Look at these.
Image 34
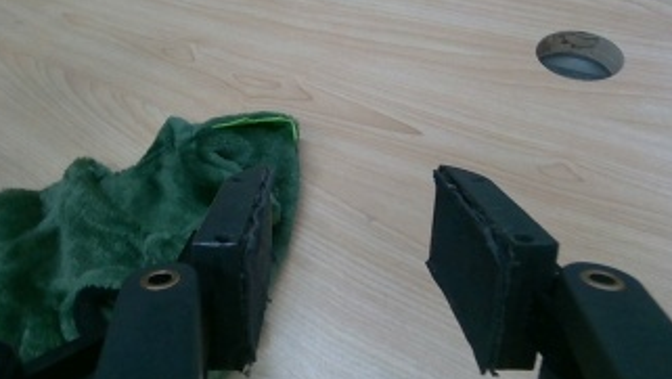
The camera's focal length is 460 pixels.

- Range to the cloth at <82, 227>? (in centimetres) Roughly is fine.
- The camera is 22 centimetres from the cloth at <82, 227>.
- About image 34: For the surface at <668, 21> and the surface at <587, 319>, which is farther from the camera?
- The surface at <668, 21> is farther.
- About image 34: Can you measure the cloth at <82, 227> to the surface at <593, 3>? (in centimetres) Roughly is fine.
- Roughly 35 centimetres.
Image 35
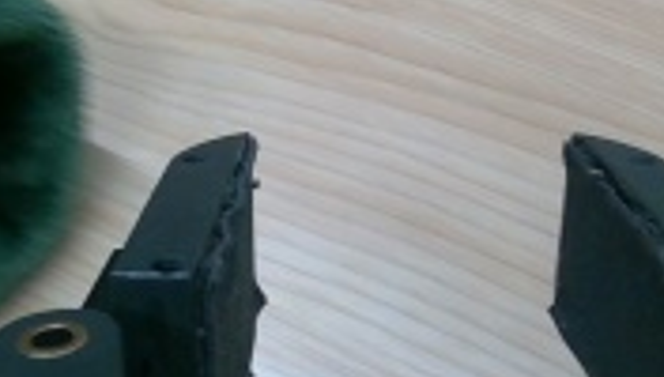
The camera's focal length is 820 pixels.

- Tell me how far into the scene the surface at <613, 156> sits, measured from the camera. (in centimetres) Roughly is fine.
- Its depth is about 10 centimetres.
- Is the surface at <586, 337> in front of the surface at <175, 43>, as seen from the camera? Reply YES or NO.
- YES
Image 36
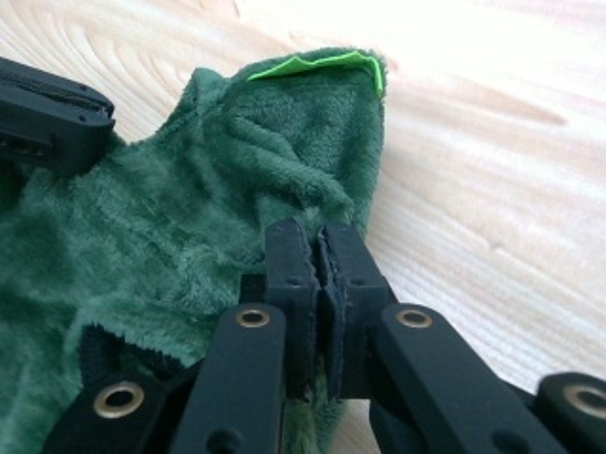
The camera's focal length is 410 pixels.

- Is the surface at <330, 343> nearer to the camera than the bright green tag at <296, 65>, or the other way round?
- I'd say the surface at <330, 343>.
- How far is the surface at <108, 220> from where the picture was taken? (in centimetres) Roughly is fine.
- Close to 14 centimetres.
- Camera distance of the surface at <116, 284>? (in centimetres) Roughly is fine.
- I'd estimate 13 centimetres.
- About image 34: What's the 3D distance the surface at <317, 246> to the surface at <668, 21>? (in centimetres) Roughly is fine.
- They're about 27 centimetres apart.
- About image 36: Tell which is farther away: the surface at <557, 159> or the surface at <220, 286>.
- The surface at <557, 159> is deeper.
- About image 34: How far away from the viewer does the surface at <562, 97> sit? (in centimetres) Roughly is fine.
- About 27 centimetres.
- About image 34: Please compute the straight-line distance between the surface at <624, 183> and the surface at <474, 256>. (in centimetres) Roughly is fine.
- Around 19 centimetres.
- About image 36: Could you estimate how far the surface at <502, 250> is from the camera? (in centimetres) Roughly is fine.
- I'd say 15 centimetres.
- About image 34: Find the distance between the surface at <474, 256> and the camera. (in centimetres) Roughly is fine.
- I'd say 8 centimetres.
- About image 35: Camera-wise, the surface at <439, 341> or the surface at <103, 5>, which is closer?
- The nearer one is the surface at <439, 341>.
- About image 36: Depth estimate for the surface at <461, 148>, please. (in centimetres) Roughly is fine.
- The surface at <461, 148> sits about 17 centimetres away.
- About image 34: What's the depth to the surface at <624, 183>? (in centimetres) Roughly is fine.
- Looks like 23 centimetres.
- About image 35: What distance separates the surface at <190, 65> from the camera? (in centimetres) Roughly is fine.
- The surface at <190, 65> sits about 22 centimetres away.
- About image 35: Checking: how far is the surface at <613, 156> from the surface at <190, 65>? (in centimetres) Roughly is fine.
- Looks like 14 centimetres.
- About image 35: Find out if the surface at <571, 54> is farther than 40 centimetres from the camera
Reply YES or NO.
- NO
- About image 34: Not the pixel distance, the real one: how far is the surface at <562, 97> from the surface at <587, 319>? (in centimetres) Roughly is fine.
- The distance is about 24 centimetres.
